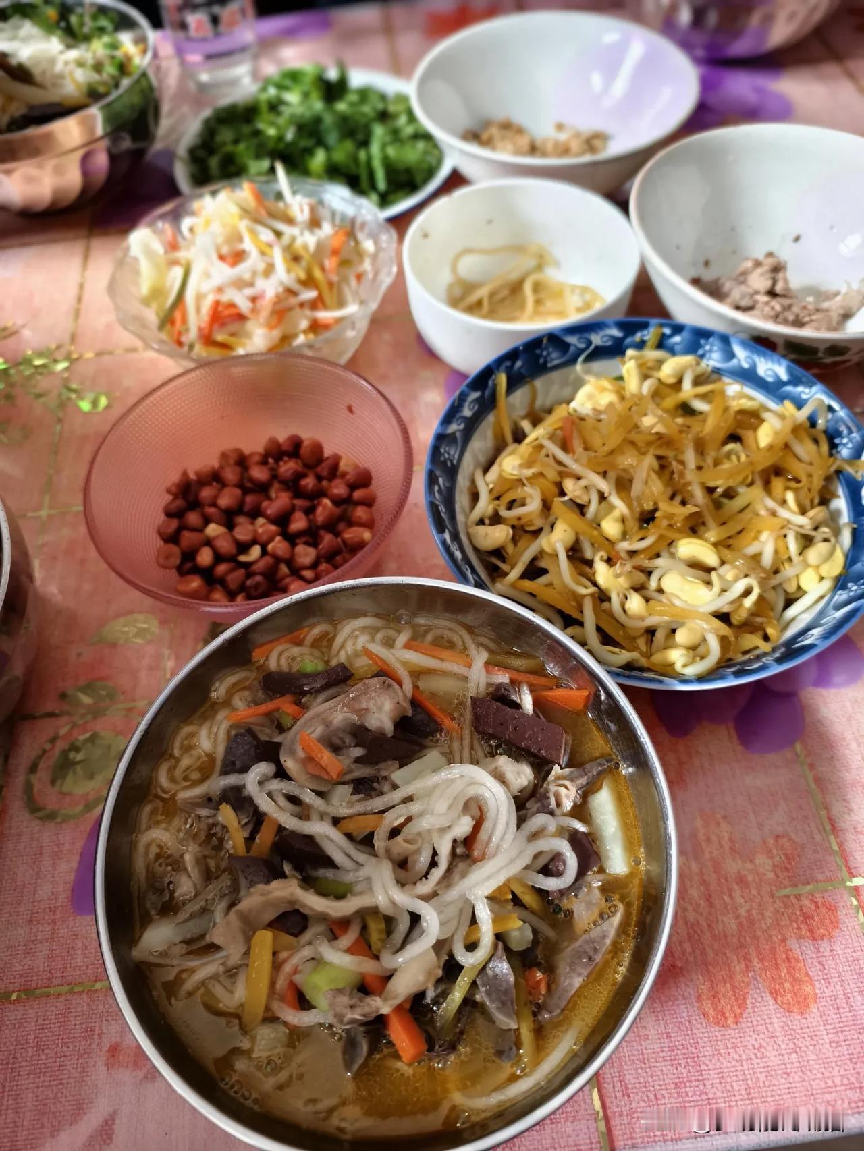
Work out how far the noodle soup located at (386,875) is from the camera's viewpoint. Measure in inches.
12.2 inches
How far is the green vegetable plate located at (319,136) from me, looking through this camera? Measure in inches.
23.3 inches
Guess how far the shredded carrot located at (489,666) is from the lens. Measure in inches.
14.2 inches
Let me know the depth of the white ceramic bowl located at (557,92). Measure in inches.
24.0 inches
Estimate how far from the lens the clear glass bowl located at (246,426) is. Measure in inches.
18.2 inches
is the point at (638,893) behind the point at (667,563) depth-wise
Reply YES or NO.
NO
